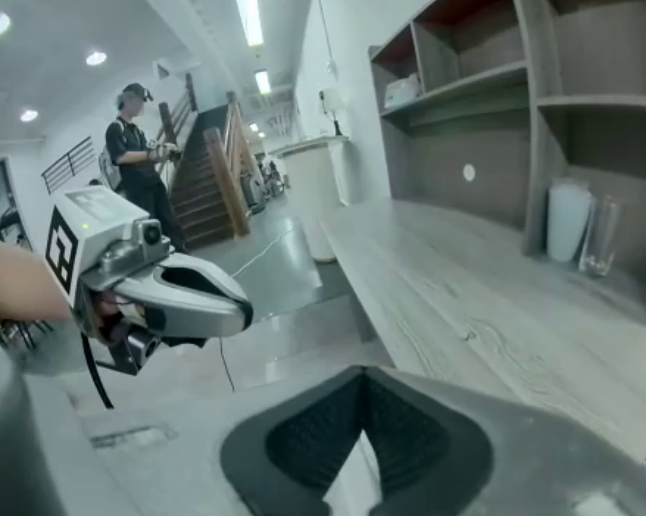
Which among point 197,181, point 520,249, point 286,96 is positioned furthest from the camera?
point 286,96

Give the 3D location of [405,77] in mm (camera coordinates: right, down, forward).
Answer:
(277, -676, 644)

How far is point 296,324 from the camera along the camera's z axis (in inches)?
45.15

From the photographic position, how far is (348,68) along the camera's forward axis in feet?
3.933

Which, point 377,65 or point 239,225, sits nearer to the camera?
point 377,65

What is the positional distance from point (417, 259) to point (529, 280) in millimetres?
212

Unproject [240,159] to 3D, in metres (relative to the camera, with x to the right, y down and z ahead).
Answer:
(-1.428, -1.641, 3.560)

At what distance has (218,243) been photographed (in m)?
2.715

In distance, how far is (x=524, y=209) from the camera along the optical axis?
1.277 ft

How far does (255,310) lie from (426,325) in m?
1.101

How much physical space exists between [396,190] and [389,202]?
65 mm

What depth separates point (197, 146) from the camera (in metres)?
3.935

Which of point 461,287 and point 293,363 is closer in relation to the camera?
point 461,287

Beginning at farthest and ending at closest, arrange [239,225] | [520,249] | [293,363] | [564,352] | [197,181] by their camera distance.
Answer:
[197,181] > [239,225] > [293,363] > [520,249] > [564,352]

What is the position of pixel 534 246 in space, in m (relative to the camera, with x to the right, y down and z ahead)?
(0.401, -0.022, 0.307)

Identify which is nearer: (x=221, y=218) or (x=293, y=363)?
(x=293, y=363)

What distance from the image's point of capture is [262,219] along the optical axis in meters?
3.230

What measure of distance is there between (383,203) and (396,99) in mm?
395

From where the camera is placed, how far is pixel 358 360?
3.535 ft

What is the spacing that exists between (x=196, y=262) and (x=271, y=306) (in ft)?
3.444

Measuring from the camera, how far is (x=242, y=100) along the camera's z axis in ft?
12.061

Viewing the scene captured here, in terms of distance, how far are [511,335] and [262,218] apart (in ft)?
10.988

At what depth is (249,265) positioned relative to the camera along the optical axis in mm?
1816
